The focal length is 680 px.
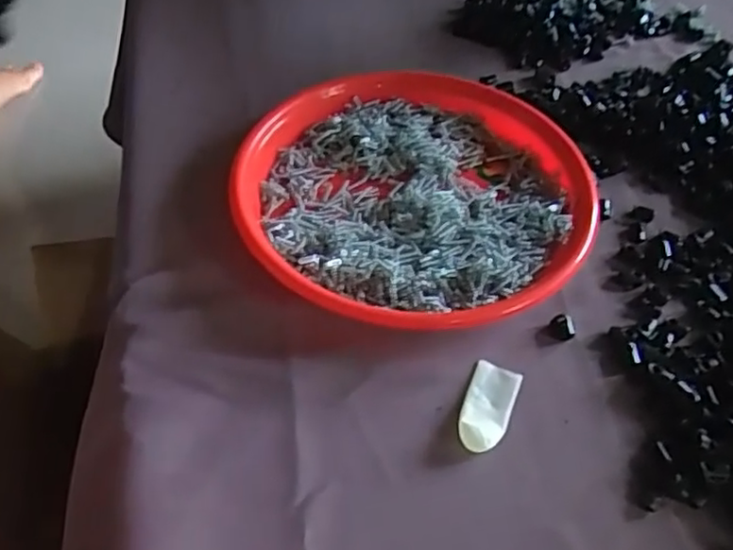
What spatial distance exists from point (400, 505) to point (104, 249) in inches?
20.10

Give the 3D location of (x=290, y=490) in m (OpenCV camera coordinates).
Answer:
(-0.039, 0.110, 0.344)

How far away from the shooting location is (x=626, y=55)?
23.01 inches

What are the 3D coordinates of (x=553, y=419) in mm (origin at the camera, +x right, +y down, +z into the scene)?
(103, 80, 375)

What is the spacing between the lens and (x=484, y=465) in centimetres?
35.4

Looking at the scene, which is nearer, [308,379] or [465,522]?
[465,522]

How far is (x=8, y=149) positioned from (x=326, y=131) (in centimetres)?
97.6

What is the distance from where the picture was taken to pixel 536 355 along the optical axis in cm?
40.2

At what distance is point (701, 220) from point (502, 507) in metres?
0.254

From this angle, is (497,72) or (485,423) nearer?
(485,423)

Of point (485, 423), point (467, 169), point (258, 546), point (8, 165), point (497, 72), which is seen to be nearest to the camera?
point (258, 546)

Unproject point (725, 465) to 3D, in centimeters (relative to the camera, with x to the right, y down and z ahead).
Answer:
(18.3, 9.7, 34.5)

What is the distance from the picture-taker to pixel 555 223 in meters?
0.437

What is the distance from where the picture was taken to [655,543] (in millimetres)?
333

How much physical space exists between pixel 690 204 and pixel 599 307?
11.9cm

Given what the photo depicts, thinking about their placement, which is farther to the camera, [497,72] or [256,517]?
[497,72]

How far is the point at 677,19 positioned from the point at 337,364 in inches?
18.46

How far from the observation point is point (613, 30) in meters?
0.601

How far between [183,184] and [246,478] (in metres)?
0.234

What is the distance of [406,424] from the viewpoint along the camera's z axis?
368 millimetres

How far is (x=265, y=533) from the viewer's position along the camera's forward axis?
13.08 inches

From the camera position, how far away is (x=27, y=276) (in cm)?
107.6

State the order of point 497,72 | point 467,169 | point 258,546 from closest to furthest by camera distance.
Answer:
point 258,546, point 467,169, point 497,72
